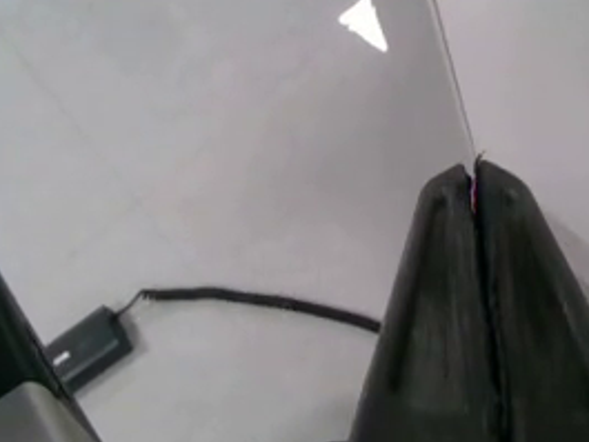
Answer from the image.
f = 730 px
Query: Does the spot at (223, 380) lie beyond 2 meters of the camera? Yes or no?
Result: no
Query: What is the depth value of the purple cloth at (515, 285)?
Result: can't see any purple cloth
Query: Give a pixel on the pale floor, and its distance along the optical axis in m.
Result: (114, 112), 1.51 meters
